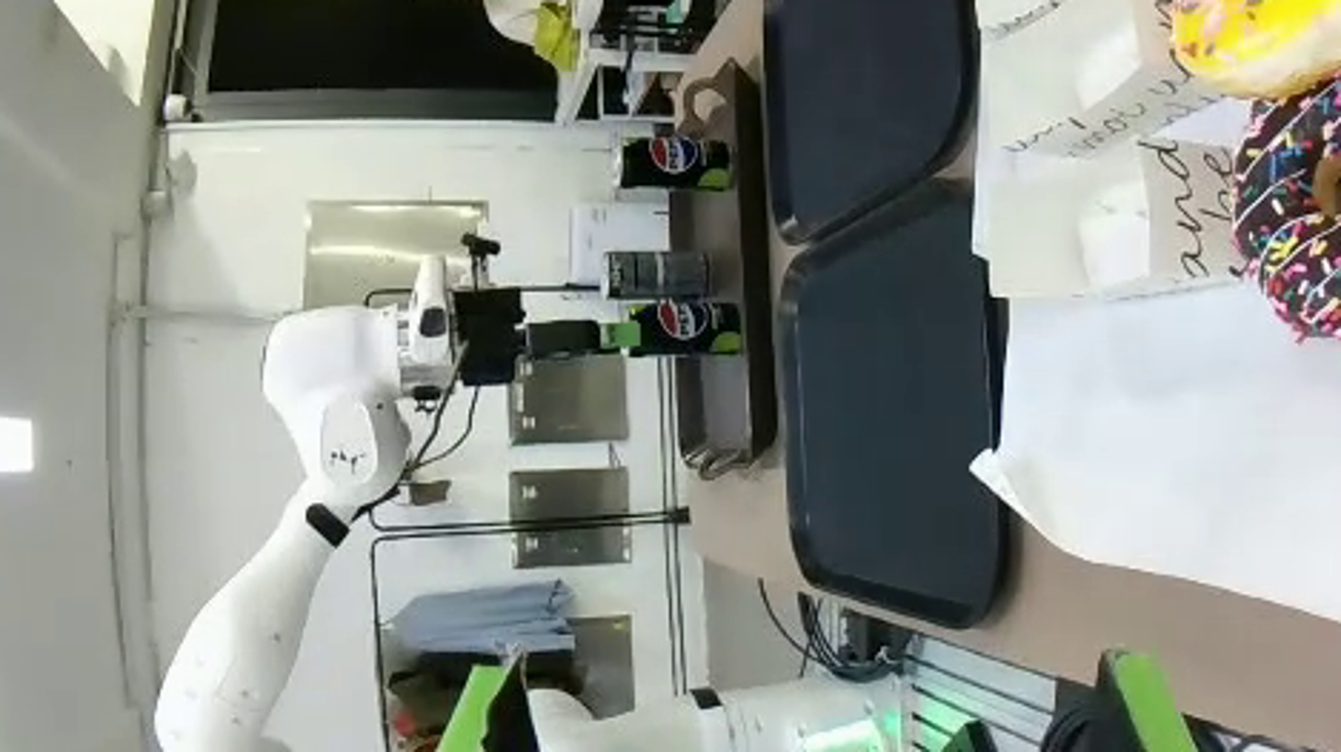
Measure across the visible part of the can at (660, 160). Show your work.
Actual size ≈ 11.0 cm
Endpoints: (619, 160), (730, 160)
Size in the image = 730 − 619 = 111 px
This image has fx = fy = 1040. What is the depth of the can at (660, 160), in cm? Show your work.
Distance from the camera = focal length × actual size / size in the image = 1040 × 11.0 / 111 = 103.1 cm
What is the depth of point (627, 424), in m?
4.377
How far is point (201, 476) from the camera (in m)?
3.651
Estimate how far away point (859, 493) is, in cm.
74.3
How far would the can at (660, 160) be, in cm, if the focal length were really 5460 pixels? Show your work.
Distance from the camera = focal length × actual size / size in the image = 5460 × 11.0 / 111 = 541.1 cm
